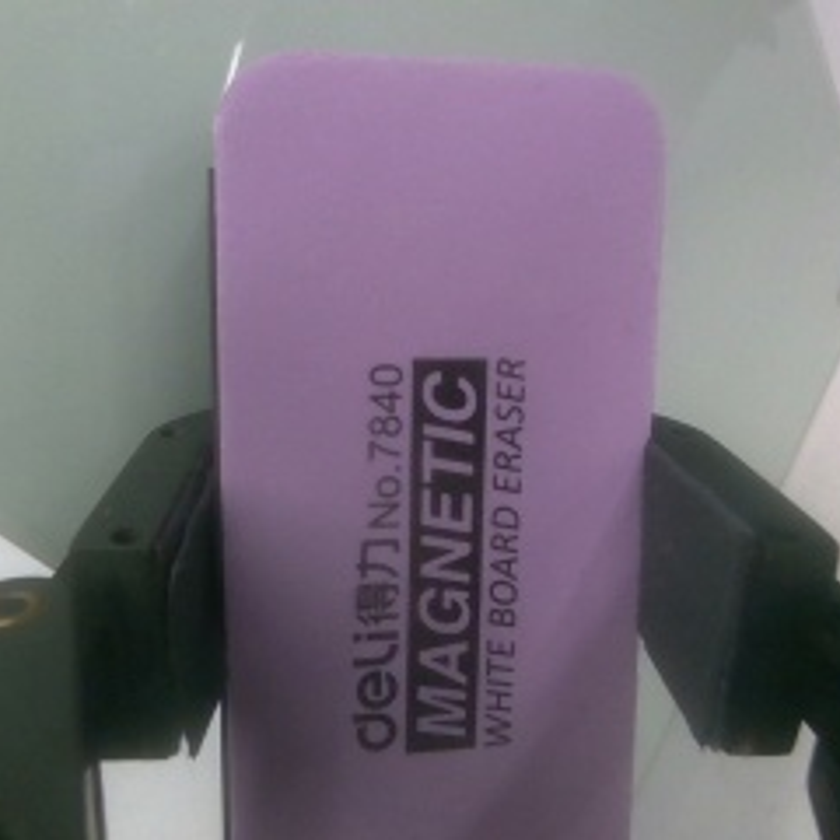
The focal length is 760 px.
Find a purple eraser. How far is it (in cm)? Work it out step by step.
Position in the image: (442, 187)
Edges: (222, 447), (642, 447)
Span in pixels = 642 - 222 = 420 px
True span ≈ 4.5 cm
Distance = focal length × true span / span in pixels = 760 × 4.5 / 420 = 8.1 cm
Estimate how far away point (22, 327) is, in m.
0.10
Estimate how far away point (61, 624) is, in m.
0.06
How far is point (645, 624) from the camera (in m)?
0.08
